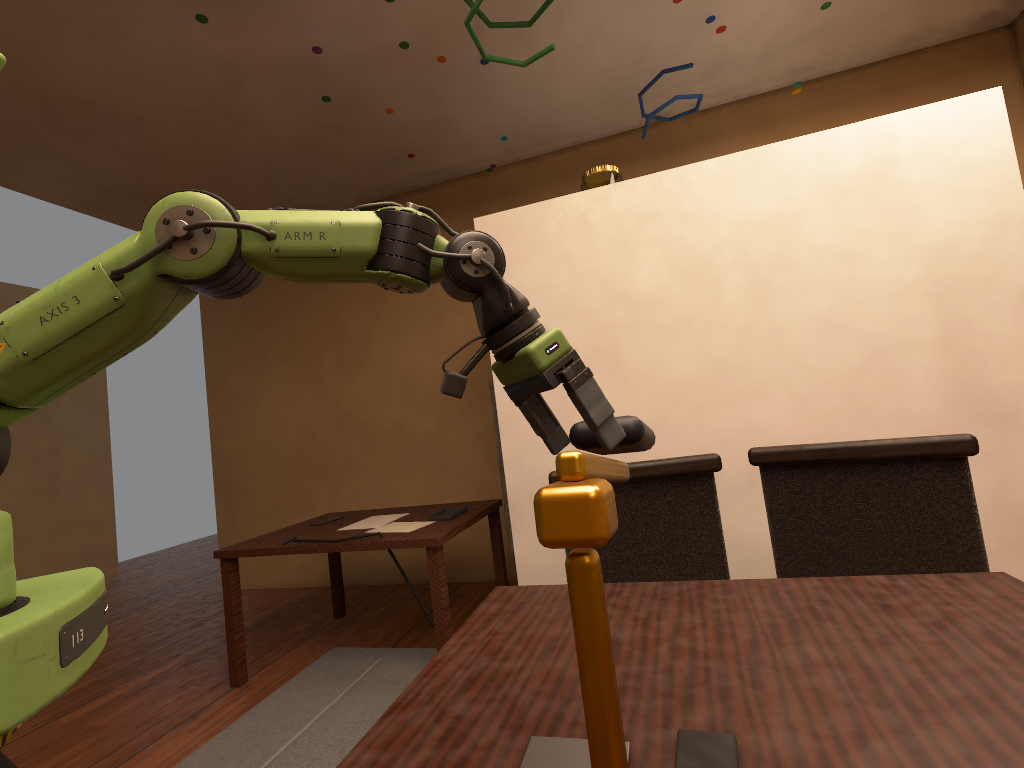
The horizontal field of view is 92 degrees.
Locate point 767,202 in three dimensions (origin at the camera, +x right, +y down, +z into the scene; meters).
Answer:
(1.052, -0.747, 2.026)

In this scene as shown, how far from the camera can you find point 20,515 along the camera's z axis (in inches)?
189.37

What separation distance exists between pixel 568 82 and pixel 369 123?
1264 mm

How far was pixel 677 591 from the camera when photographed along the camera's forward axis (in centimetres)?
111.4

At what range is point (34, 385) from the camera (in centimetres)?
44.6

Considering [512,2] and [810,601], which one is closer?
[810,601]

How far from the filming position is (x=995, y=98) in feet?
5.972

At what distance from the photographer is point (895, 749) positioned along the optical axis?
1.851ft

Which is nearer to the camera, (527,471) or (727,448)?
(727,448)

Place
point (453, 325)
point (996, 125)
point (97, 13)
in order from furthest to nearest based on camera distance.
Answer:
point (453, 325), point (97, 13), point (996, 125)

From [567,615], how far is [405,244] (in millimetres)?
887

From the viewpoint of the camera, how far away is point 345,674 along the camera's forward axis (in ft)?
8.159

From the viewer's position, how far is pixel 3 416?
0.460 m

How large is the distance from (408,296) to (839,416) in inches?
122.02

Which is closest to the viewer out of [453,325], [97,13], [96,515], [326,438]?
[97,13]

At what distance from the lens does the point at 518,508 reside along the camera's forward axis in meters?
2.276

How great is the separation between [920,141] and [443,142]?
2.666 metres

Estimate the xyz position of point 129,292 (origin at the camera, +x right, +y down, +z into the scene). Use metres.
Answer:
(-0.344, -0.082, 0.442)

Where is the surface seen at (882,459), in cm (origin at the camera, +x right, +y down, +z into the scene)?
(90.5, 18.4, 120.2)

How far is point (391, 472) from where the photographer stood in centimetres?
399.9

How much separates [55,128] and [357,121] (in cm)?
167.4

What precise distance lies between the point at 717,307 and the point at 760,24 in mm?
1832

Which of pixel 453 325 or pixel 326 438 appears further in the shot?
pixel 326 438
